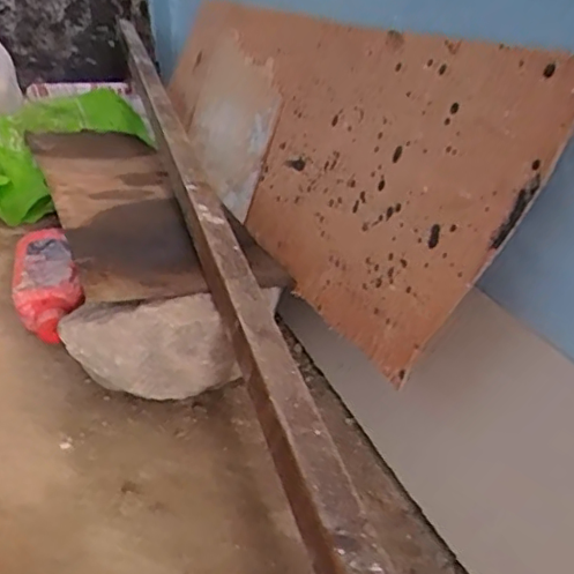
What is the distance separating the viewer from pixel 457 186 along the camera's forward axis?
51.7 cm

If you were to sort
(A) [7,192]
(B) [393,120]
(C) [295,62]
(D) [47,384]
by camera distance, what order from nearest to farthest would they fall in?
1. (B) [393,120]
2. (D) [47,384]
3. (C) [295,62]
4. (A) [7,192]

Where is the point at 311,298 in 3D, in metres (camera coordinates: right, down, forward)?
(0.025, 0.012, 0.678)

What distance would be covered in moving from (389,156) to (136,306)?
0.904 feet

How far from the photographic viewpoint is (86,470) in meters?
0.604

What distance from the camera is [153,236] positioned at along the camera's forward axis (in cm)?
78.8

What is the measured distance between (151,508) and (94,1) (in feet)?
4.651

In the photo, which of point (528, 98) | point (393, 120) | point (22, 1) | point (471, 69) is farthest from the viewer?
point (22, 1)

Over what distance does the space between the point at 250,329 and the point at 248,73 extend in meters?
0.501

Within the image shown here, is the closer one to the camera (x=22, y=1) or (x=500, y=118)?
(x=500, y=118)

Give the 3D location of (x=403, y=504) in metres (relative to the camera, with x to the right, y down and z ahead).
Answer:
(0.103, 0.193, 0.582)

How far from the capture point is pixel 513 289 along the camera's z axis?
553 mm

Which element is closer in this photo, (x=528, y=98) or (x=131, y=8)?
(x=528, y=98)

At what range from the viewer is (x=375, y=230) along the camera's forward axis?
1.962 feet

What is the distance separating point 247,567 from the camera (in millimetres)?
515

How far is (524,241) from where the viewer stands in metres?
0.524

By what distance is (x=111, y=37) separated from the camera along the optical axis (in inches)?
64.17

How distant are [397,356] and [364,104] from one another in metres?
0.266

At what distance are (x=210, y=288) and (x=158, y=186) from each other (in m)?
0.319

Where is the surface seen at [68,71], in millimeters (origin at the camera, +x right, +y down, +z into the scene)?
(-545, -538, 1641)

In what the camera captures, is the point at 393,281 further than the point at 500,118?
Yes

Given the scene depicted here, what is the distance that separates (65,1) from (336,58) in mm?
1135

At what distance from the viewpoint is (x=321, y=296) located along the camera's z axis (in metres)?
0.664
